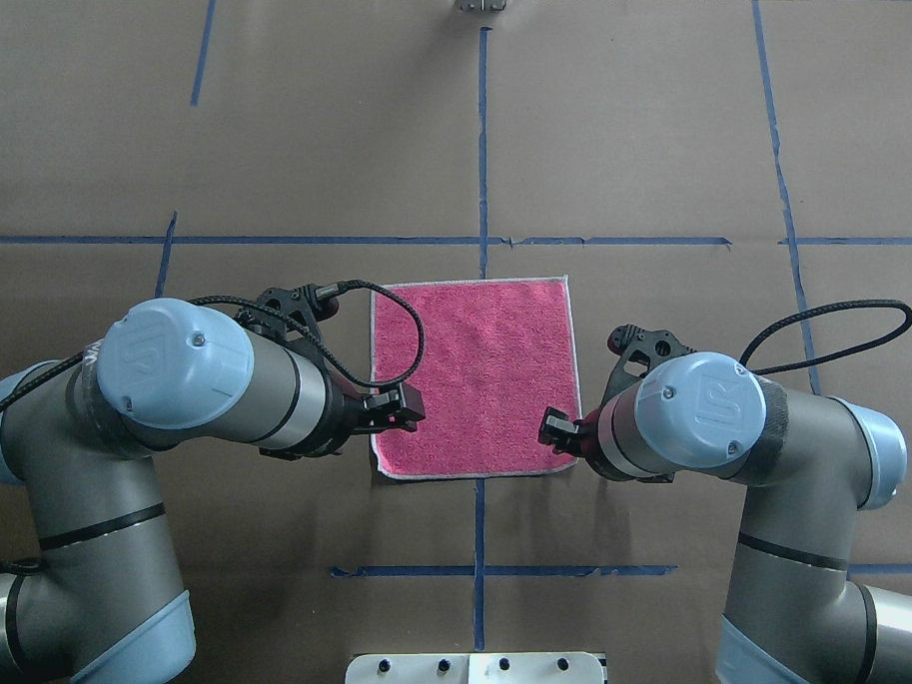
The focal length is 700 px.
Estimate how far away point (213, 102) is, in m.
0.966
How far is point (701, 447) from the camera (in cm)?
45.2
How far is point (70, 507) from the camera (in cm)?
43.2
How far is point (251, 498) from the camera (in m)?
0.782
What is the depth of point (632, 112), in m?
0.972
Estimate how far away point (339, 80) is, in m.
0.983
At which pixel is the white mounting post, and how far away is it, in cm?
(474, 667), 68.8 cm
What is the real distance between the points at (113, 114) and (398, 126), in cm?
39.5
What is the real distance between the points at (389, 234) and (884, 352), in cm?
63.1
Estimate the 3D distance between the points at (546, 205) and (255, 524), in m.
0.525
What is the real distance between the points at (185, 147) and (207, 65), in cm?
13.6
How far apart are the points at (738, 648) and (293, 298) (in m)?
0.427
